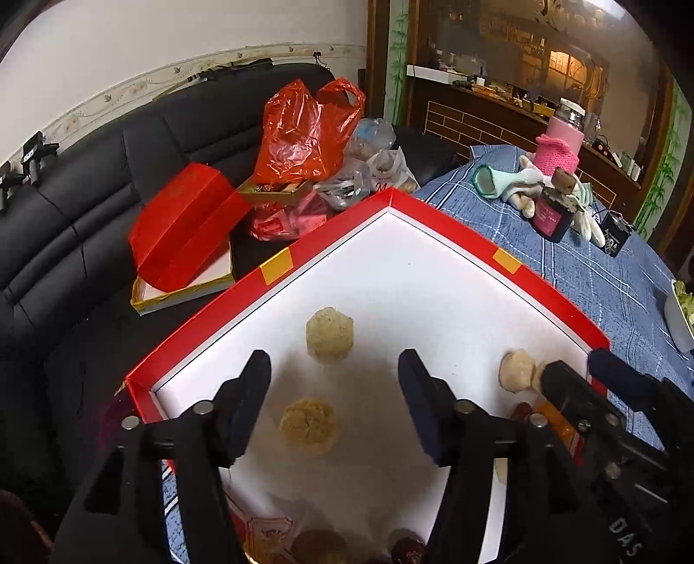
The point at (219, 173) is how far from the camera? 52.8 cm
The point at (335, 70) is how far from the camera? 117.0 cm
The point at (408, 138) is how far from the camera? 98.2 cm
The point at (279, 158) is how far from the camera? 65.2 cm
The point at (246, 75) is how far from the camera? 78.3 cm
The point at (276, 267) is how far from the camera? 17.6 cm
